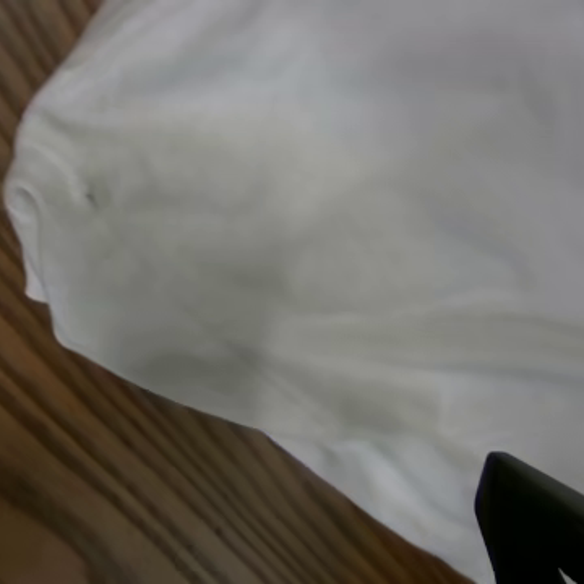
How far back from the lens is the fabric at column 377, row 208? Use centimeters.

17.0 cm, roughly.

How far do the fingertips need to slide left or right to match up with the fabric at column 377, row 208? Use centimeters.

My estimate is 4.9 cm to the right.

